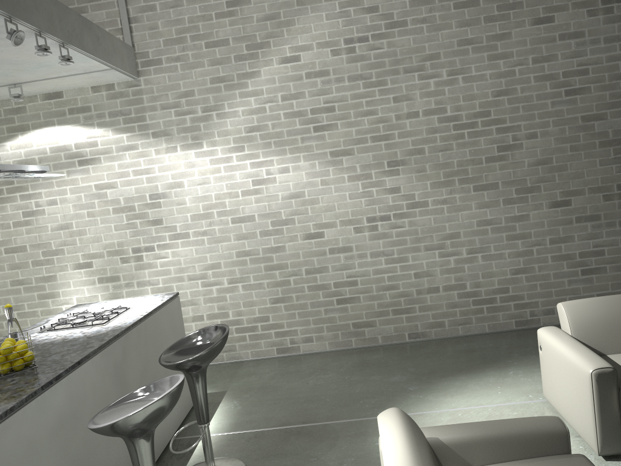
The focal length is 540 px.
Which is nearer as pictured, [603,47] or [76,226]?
[603,47]

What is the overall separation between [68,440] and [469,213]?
159 inches

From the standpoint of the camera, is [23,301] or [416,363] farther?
[23,301]

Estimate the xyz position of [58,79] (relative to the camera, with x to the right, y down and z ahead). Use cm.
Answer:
(-235, -143, 501)

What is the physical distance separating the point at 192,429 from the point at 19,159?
3.39 m

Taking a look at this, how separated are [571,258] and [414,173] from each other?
176 centimetres

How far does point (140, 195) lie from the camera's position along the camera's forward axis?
549 centimetres

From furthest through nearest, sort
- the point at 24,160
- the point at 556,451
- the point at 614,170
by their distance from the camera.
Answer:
1. the point at 24,160
2. the point at 614,170
3. the point at 556,451

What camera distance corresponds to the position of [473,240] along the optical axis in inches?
210

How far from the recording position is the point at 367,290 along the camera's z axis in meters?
5.45

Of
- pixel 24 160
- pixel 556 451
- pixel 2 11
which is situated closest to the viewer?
pixel 556 451

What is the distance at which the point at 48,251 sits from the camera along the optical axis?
18.4 feet

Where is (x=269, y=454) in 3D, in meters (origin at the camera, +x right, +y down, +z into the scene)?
(-0.27, 1.46, 3.56)

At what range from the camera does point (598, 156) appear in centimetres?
519

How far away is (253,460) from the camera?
138 inches

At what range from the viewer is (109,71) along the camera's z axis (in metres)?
4.97

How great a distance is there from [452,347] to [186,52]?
3.87 meters

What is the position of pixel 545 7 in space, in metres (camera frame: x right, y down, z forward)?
(2.22, -2.13, 5.08)

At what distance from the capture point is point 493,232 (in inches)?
209

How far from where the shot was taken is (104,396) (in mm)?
3036

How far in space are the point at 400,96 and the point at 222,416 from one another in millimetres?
3348

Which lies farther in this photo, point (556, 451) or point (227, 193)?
point (227, 193)

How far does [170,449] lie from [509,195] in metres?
3.84
